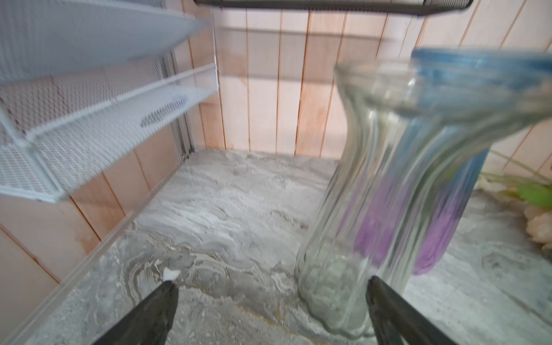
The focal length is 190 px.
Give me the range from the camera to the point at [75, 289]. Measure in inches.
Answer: 8.7 inches
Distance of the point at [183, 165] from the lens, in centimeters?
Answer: 42.4 centimeters
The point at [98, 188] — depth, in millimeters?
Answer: 311 millimeters
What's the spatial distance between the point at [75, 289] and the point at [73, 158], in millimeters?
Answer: 170 millimeters
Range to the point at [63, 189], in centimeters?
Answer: 13.9 centimeters
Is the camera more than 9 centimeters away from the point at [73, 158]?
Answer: Yes
